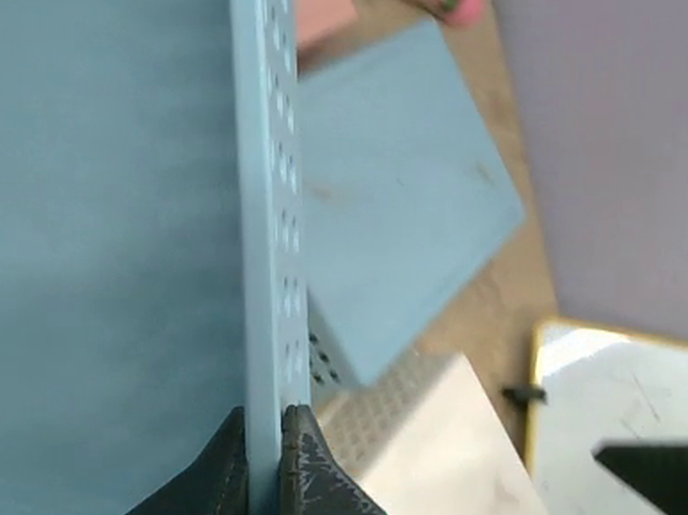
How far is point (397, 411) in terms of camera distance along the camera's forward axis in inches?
18.87

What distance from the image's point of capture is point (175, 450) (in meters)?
0.17

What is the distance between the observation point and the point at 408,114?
0.53 meters

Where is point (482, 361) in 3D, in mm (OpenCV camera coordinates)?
(134, 102, 675)

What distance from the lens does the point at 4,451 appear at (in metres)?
0.17

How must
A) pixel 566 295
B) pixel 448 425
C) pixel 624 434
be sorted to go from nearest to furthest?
pixel 448 425, pixel 624 434, pixel 566 295

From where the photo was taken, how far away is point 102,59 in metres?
0.18

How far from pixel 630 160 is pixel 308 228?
0.50 metres

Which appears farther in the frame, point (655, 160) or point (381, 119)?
point (655, 160)

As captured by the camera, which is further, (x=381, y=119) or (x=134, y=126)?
(x=381, y=119)

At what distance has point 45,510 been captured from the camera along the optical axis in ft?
0.56

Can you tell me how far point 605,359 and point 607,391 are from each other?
0.03m

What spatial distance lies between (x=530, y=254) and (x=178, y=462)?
658 millimetres

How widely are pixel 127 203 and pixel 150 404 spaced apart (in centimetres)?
5.2

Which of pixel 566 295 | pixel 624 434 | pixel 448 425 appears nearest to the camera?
pixel 448 425

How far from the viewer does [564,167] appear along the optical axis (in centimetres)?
83.7

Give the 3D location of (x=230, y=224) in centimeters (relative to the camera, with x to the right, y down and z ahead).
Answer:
(-2.9, -0.8, 17.7)

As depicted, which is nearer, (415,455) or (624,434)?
(415,455)

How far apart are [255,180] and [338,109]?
1.229 ft

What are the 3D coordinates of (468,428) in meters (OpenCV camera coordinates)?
(0.091, 0.126, 0.503)

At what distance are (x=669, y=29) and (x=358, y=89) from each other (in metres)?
0.44

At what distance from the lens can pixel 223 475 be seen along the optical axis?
0.10 metres

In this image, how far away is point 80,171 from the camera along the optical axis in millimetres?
177
